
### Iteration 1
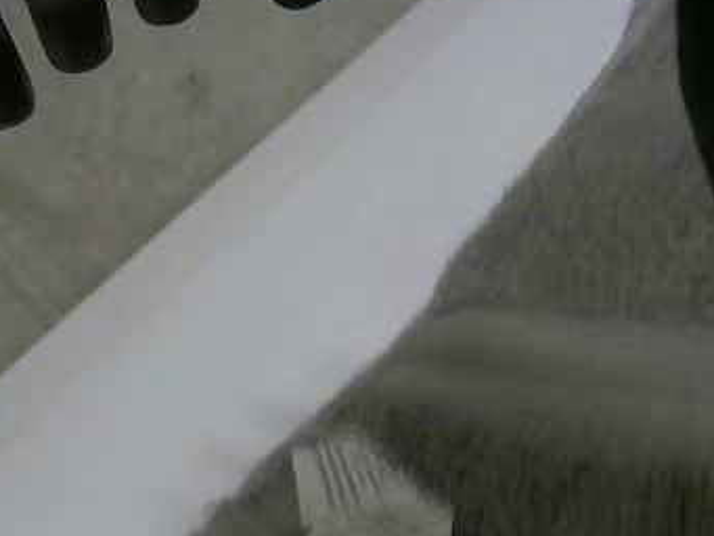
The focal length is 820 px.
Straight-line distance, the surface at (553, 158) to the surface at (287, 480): 17.4 centimeters.
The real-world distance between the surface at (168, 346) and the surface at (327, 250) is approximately 10.0 centimeters.

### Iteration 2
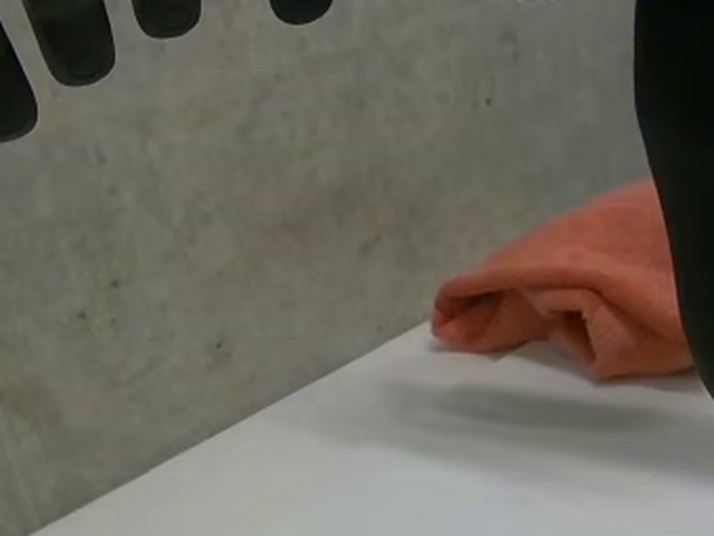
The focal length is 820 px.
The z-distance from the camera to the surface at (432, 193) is 93.8 centimeters.
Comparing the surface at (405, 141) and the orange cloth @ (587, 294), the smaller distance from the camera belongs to the orange cloth @ (587, 294).
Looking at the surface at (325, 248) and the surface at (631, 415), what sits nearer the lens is the surface at (631, 415).
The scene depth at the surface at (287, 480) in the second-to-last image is 25.8 centimeters.
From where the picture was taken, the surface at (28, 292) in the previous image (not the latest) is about 60.9 centimeters away.

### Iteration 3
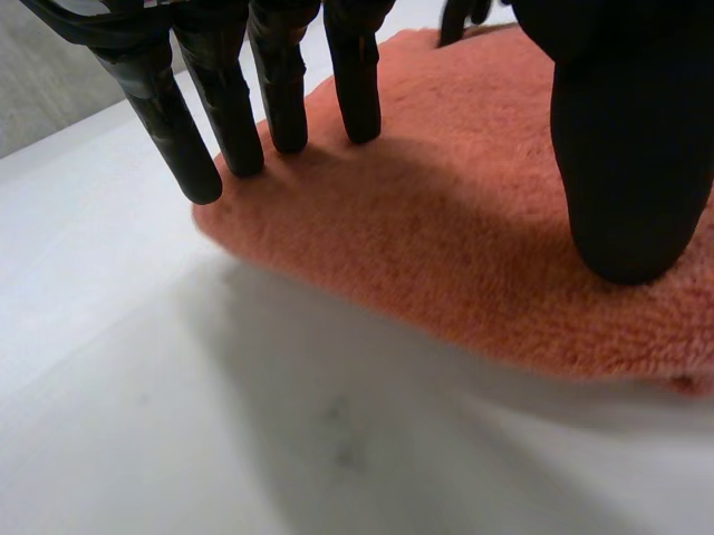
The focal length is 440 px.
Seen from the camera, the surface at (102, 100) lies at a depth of 62.1 centimeters.
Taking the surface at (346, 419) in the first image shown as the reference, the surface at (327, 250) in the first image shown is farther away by 13.6 centimeters.
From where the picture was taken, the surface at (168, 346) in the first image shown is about 42.4 centimeters away.
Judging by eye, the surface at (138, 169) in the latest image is 35.8 centimeters from the camera.
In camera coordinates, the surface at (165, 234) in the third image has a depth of 26.2 centimeters.
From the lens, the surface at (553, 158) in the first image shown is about 34.3 centimeters away.
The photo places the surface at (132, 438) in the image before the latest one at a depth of 71.4 centimeters.
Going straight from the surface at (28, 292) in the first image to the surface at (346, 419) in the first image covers 42.1 centimeters.
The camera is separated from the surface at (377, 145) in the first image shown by 50.1 centimeters.
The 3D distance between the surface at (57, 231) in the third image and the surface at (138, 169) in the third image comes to 8.1 centimeters.
